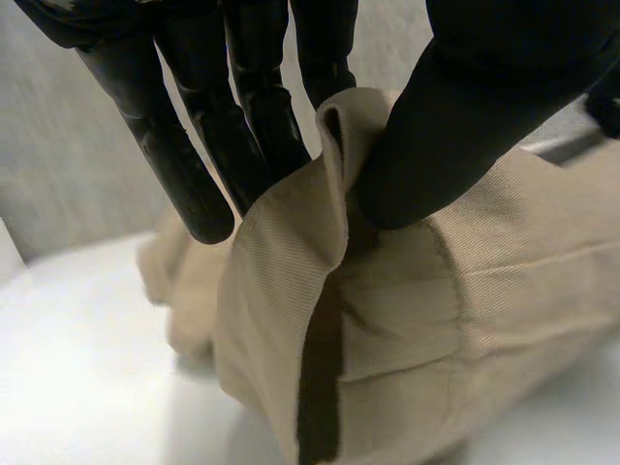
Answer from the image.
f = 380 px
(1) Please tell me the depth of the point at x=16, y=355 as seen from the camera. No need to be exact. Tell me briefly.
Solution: Its depth is about 40 cm.
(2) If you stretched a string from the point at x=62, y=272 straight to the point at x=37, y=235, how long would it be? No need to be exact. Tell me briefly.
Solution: That's roughly 13 cm.
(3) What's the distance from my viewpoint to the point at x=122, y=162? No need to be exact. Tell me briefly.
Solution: 66 cm or so.
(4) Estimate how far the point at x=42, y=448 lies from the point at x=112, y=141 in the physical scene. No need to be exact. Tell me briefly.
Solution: Close to 51 cm.
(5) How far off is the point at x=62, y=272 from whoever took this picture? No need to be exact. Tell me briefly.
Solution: About 60 cm.
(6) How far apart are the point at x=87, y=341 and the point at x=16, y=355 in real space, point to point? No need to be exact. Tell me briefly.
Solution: It comes to 7 cm.
